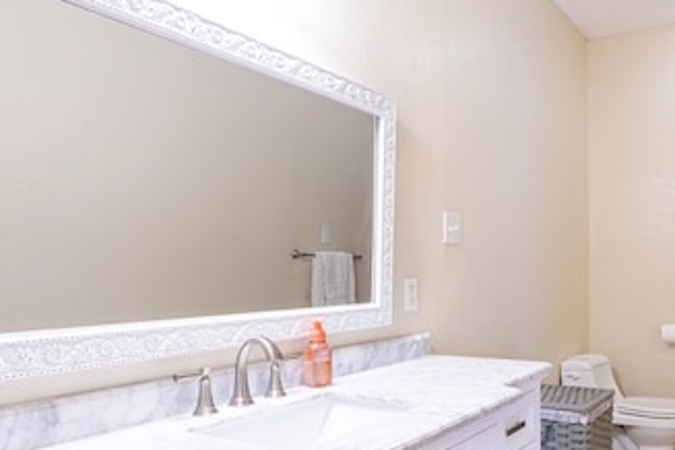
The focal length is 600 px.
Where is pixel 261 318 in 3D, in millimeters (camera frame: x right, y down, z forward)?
(-173, 235, 1513)

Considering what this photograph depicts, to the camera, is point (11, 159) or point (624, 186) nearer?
point (11, 159)

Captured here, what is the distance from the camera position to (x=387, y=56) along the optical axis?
6.43 feet

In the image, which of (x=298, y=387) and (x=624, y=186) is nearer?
(x=298, y=387)

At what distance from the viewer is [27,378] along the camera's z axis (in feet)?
3.65

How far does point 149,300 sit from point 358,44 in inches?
38.7

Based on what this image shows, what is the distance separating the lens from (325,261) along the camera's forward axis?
1.70 metres

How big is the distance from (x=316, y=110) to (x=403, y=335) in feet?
2.50

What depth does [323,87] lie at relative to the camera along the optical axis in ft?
5.55

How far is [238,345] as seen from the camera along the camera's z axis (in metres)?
1.45

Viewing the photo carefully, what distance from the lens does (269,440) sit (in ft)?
4.33

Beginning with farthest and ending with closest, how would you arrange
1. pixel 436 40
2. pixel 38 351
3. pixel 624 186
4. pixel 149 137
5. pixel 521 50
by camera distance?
pixel 624 186
pixel 521 50
pixel 436 40
pixel 149 137
pixel 38 351

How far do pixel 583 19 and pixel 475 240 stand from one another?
1752 millimetres

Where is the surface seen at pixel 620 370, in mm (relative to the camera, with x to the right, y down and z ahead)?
(1656, 855, 3193)

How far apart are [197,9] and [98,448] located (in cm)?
92

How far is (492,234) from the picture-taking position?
2.44 meters

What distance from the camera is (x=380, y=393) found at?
142cm

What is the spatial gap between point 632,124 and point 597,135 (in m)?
0.21

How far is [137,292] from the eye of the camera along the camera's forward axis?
1.30 meters

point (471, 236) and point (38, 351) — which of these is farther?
point (471, 236)

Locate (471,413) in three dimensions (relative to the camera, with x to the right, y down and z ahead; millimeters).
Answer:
(284, 398, 1197)

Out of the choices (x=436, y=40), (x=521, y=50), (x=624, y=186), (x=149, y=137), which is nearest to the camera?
(x=149, y=137)

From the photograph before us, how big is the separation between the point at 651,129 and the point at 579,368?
146cm
